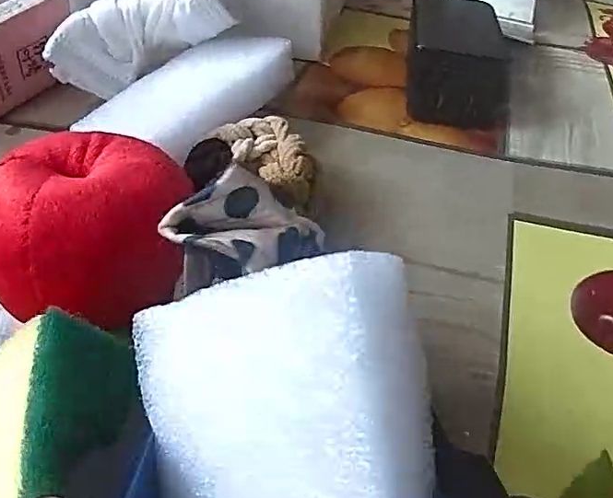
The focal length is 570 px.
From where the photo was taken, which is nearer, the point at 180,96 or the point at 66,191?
the point at 66,191

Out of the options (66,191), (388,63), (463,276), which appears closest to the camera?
(66,191)

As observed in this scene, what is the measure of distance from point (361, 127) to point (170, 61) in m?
0.089

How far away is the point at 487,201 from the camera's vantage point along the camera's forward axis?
0.673 feet

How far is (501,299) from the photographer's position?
0.171 m

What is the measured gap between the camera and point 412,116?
0.794 ft

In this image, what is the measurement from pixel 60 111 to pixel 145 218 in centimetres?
14.0

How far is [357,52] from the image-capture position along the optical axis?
0.281 metres

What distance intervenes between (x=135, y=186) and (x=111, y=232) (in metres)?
0.015

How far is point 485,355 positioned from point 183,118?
13.5 centimetres

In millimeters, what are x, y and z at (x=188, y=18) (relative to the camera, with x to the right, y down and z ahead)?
(-49, -98, 224)

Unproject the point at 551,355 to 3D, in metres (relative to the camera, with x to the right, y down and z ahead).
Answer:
(0.072, 0.031, 0.155)

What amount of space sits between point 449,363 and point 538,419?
0.030 metres

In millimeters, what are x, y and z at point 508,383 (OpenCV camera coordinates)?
(57, 37, 150)

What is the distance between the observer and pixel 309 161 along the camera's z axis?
19.0 cm

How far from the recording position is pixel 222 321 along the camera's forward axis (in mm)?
96

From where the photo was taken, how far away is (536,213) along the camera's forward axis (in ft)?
0.653

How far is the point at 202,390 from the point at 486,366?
91 mm

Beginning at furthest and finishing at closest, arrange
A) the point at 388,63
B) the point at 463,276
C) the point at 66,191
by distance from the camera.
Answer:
the point at 388,63 > the point at 463,276 > the point at 66,191

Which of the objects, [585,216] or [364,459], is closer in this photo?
[364,459]

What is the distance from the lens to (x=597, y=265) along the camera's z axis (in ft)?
0.587

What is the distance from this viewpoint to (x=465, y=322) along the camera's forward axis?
0.166 meters
